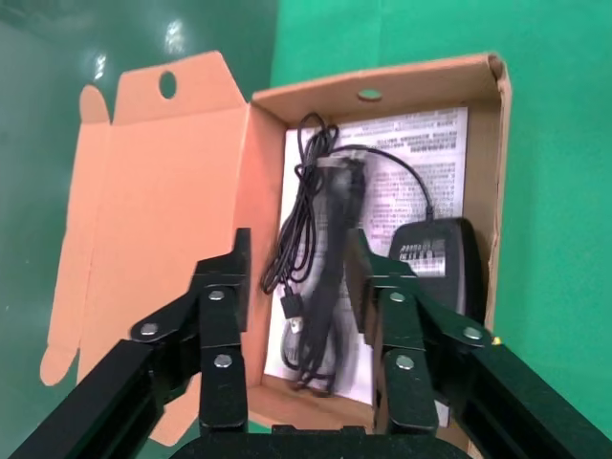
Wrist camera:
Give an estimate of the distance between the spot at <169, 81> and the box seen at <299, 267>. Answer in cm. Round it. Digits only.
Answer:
22
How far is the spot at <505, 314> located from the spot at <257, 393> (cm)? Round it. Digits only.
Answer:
18
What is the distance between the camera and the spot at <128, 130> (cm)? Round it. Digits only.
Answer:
39
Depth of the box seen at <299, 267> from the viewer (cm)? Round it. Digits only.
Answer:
32
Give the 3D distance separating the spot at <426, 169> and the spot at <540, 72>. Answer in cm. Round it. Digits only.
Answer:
8
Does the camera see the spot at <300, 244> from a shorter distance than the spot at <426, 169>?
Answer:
No.
